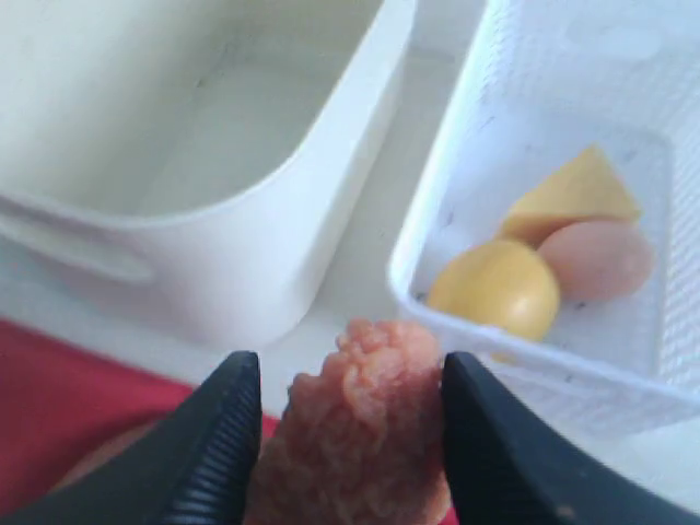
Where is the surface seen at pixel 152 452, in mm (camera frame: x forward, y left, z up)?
(75, 27, -29)

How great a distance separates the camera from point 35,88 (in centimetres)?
27.4

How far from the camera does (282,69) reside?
395mm

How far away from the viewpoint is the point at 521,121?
358 millimetres

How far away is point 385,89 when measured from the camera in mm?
291

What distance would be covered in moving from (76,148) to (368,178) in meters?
0.172

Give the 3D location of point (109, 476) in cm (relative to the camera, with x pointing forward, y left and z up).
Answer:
(6.9, 3.0, -3.0)

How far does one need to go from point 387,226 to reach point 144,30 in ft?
0.634

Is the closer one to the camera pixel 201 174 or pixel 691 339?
pixel 691 339

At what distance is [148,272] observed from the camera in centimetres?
19.9

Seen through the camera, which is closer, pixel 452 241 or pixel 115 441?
pixel 115 441

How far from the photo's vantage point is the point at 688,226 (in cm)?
29.4

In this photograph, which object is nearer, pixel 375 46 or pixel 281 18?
pixel 375 46

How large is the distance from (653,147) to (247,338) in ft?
0.902

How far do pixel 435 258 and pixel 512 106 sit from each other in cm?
12.8

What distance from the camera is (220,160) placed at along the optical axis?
35.5 centimetres

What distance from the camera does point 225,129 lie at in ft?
1.209

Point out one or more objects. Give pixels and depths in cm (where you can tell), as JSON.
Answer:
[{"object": "cheese wedge", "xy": [574, 191], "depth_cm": 29.3}, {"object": "fried nugget", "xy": [366, 439], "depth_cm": 8.3}, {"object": "lemon", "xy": [492, 287], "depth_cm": 24.4}, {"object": "egg", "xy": [596, 259], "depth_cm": 27.1}, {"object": "bin", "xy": [253, 219], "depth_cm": 18.2}, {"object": "lattice basket", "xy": [438, 197]}]
